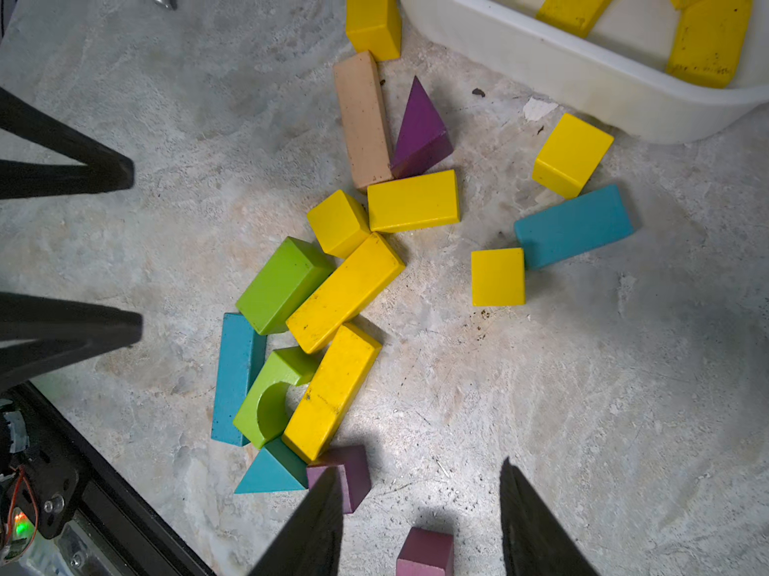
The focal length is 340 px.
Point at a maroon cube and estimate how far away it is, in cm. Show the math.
Position in the image: (424, 559)
Edge pixels: (396, 561), (453, 562)
Apparent size = sqrt((453 - 396)**2 + (562 - 561)**2) = 57 px
True size ~ 3.3 cm
Distance from the camera = focal length * true size / apparent size = 340 * 3.3 / 57 = 19.7 cm
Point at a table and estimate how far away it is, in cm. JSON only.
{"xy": [599, 387], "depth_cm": 20.6}
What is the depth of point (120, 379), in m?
0.30
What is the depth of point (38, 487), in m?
0.29
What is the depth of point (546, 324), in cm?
21.5
